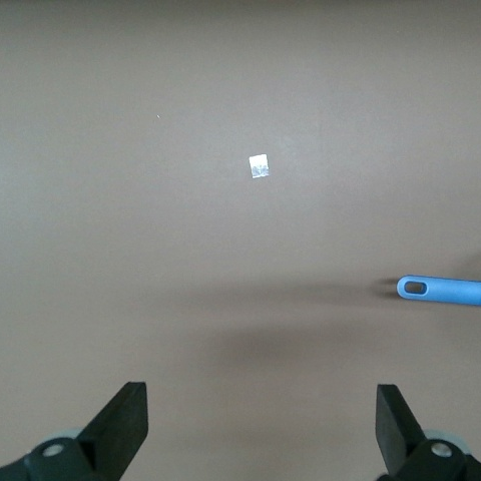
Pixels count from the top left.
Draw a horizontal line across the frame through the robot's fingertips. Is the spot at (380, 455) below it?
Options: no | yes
yes

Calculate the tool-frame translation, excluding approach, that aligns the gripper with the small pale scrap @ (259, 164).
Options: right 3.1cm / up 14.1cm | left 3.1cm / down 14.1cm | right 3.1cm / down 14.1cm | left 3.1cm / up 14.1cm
left 3.1cm / up 14.1cm

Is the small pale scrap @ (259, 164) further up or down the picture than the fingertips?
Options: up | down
up

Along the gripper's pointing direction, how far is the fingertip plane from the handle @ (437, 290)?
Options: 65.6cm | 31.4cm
31.4cm

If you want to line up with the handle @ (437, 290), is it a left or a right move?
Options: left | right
right

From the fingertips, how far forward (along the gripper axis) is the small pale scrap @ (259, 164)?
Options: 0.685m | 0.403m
0.403m

